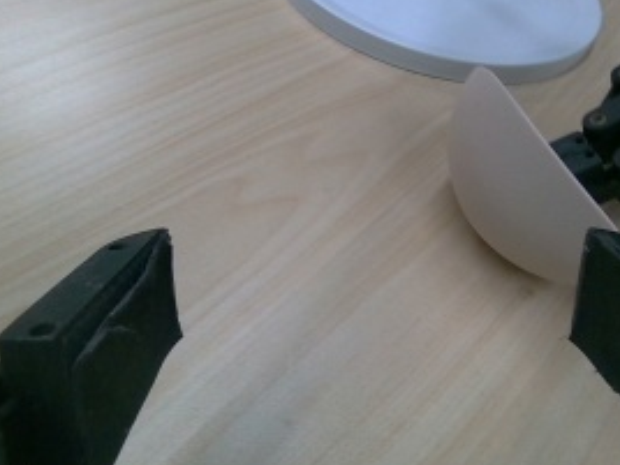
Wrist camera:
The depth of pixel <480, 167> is 16.3 cm.
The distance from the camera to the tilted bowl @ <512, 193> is 15.4 cm.
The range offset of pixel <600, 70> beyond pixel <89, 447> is 21.6 cm.
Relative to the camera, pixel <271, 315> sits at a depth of 17.0 cm.
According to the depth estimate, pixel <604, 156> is 17.6 cm from the camera.
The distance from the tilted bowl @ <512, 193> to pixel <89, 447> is 13.2 cm.
